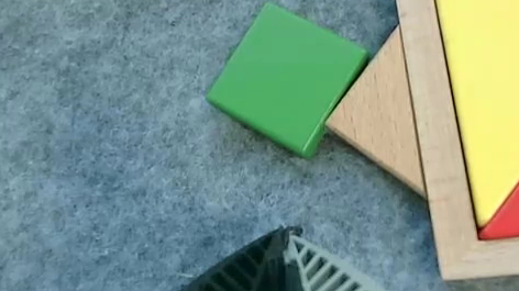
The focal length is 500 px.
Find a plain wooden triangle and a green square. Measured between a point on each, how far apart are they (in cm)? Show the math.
Plain wooden triangle: at (372, 119), depth ≈ 13.8 cm
Green square: at (291, 69), depth ≈ 14.5 cm
Difference in the image plane ≈ 2.7 cm
Depth difference = 14.5 − 13.8 = 0.7 cm
Distance = √(difference in the image plane² + depth difference²) = √(2.7² + 0.7²) = 2.8 cm
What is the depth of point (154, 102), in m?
0.168
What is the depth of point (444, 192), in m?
0.129
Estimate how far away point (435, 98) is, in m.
0.134
